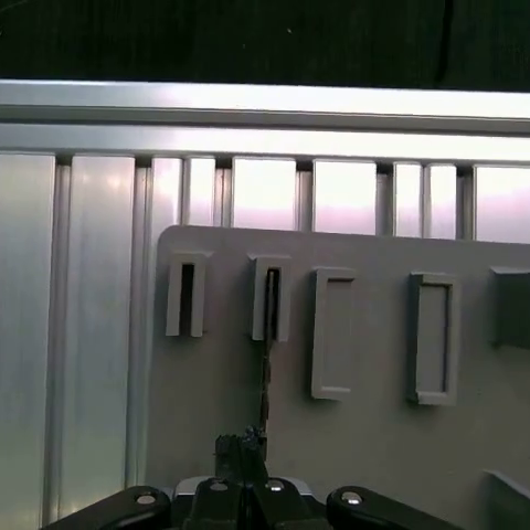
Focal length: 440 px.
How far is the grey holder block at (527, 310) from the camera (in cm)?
18.6
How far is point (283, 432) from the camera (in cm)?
20.4
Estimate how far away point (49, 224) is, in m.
0.214
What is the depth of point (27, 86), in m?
0.214
